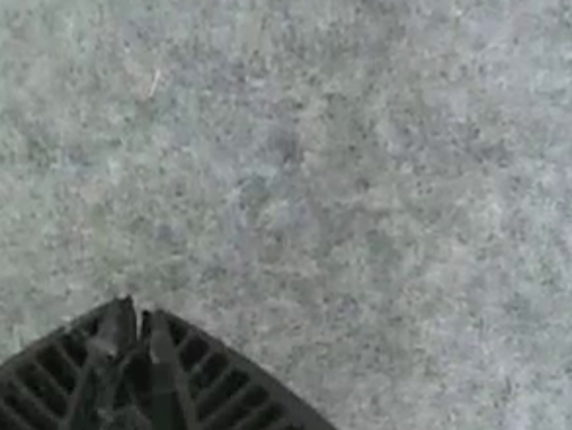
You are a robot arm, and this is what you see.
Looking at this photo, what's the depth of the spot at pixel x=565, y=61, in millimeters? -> Approximately 182 mm.
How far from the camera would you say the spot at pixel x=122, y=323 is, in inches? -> The spot at pixel x=122, y=323 sits about 5.1 in away.
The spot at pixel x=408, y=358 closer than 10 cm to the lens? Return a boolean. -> false
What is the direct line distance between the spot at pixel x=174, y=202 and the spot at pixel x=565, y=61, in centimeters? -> Roughly 8.5 cm in a straight line.
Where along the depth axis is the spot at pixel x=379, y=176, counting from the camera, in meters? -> Roughly 0.167 m.
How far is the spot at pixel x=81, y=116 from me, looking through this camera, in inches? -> About 5.9 in from the camera.
